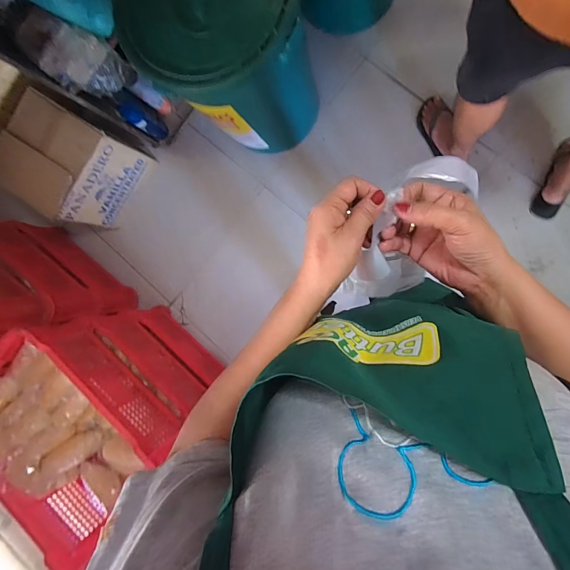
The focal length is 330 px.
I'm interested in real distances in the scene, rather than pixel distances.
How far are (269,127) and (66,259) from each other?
92.3cm

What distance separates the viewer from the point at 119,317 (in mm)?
1181

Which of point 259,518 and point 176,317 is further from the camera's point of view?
point 176,317

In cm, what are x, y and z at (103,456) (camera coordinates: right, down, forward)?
(-45.2, 43.0, 93.2)

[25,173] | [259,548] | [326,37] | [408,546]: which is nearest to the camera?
[408,546]

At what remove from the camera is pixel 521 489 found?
0.150 meters

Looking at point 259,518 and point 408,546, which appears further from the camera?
point 259,518

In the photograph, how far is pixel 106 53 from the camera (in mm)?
954

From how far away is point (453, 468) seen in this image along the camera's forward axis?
173 millimetres

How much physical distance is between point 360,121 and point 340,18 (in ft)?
1.187

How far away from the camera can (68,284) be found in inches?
46.47

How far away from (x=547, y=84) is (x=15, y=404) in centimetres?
183.1

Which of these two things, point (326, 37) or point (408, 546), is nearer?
point (408, 546)

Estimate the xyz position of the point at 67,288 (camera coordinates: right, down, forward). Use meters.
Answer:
(-0.689, 0.001, 1.146)

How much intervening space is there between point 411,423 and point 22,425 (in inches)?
41.88

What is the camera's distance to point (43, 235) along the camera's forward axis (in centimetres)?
136.4

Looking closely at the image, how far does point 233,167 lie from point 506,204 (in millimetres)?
1017

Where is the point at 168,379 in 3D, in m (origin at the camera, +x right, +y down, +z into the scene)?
(-0.360, 0.290, 1.122)

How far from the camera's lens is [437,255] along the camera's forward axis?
30.1 centimetres

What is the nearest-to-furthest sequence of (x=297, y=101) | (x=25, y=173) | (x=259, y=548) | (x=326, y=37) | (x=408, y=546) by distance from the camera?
(x=408, y=546) → (x=259, y=548) → (x=297, y=101) → (x=326, y=37) → (x=25, y=173)

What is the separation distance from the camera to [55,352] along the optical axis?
0.848 metres

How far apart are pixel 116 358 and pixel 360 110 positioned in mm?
1147

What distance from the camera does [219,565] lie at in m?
0.182
